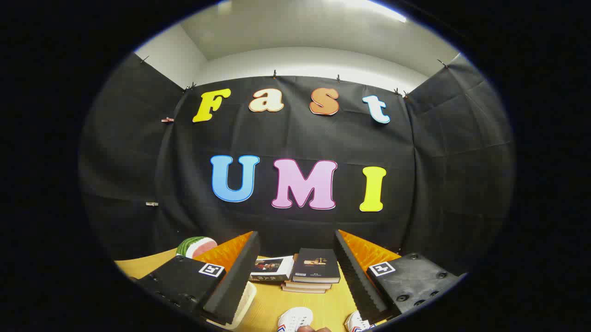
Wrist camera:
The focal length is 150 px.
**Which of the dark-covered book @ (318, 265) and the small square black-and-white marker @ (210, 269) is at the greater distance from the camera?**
the dark-covered book

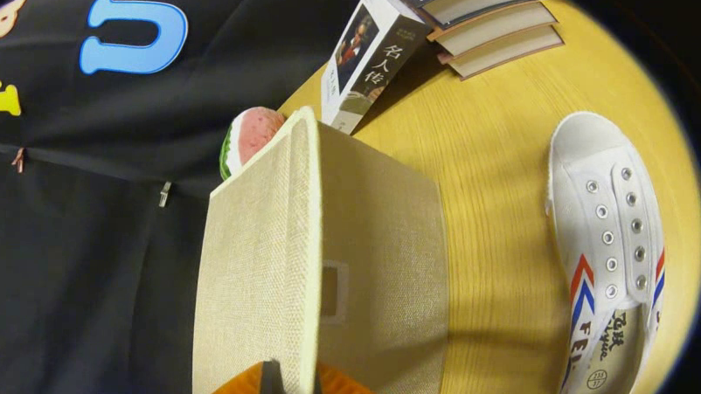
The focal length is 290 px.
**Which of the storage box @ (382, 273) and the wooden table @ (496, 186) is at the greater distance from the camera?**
the wooden table

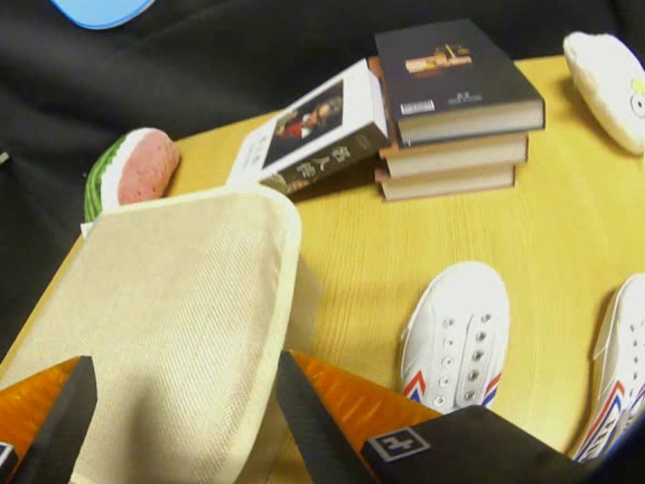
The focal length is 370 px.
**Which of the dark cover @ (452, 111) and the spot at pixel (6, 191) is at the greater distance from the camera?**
the spot at pixel (6, 191)

